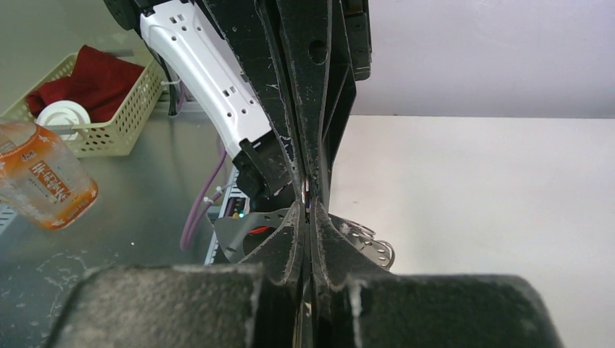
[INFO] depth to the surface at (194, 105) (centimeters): 70
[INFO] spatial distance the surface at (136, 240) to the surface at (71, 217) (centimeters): 11
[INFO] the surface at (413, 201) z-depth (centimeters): 51
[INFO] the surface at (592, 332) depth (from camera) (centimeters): 37
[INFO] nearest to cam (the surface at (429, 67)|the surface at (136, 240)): surface at (136, 240)
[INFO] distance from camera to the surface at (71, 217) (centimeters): 48
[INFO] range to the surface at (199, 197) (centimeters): 44
